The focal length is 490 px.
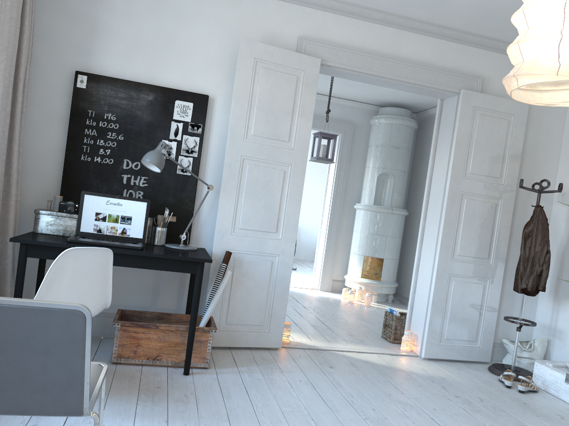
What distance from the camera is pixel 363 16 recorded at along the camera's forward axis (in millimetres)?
3982

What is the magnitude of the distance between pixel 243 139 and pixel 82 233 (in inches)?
51.9

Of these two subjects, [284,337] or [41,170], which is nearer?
[41,170]

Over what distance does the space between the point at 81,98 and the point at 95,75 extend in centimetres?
19

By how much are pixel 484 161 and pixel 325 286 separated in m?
3.51

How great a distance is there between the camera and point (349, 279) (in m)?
6.96

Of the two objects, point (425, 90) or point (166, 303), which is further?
point (425, 90)

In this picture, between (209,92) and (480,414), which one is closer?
(480,414)

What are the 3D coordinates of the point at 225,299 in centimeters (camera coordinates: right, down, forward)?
(-45, 59, 376)

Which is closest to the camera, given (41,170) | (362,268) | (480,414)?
(480,414)

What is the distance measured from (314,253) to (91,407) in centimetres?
996

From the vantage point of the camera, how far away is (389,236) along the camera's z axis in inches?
268

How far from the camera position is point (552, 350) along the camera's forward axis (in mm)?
4348

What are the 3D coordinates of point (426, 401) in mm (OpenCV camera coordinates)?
(940, 1189, 3261)

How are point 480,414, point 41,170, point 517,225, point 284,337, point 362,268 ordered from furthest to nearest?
point 362,268 → point 517,225 → point 284,337 → point 41,170 → point 480,414

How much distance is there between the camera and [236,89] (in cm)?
365

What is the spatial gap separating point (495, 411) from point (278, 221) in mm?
2008

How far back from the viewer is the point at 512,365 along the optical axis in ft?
13.7

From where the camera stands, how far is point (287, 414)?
9.04 ft

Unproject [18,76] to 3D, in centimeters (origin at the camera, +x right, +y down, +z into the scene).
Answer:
(-172, -94, 319)

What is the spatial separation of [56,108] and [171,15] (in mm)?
1088

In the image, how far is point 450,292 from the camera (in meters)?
4.28

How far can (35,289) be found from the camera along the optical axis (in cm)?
358
